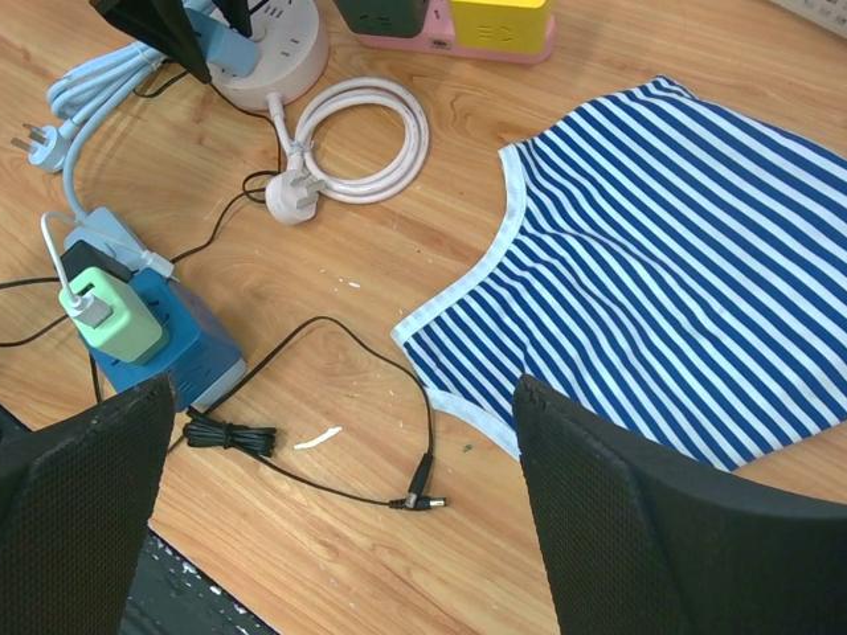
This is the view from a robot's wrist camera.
For someone behind the camera facing the same way, is the blue charger @ x=200, y=360 on their right-hand side? -> No.
To group a napkin with the striped cloth @ x=699, y=281, which side of the photo, left or right, should it be placed on? -> Right.
